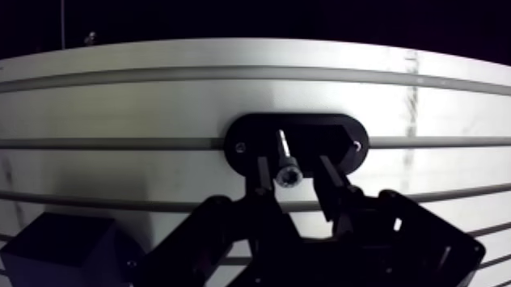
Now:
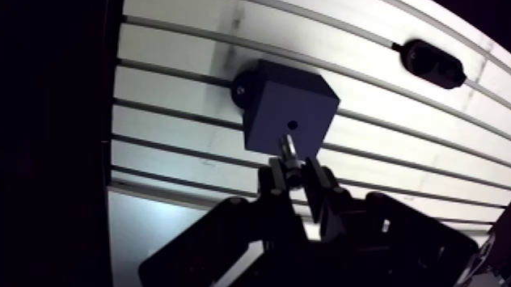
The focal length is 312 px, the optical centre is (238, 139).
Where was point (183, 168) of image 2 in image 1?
out of view
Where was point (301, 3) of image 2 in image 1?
[52, 133]
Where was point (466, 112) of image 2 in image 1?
[411, 191]
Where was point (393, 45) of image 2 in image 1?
[211, 140]
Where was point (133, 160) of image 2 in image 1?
out of view
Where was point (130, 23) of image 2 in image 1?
out of view
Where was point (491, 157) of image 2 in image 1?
[490, 227]
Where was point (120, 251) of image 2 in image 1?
out of view
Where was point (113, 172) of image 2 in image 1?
out of view
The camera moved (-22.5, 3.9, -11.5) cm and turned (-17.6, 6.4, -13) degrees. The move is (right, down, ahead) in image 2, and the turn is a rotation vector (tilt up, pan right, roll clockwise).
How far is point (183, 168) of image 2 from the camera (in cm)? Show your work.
Same point in image 1: out of view, so can't triangulate
Depth ≈ 40.2 cm
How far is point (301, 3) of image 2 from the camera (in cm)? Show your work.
Same point in image 1: (52, 133)
Lens distortion: too large to triangulate
Depth ≈ 29.8 cm
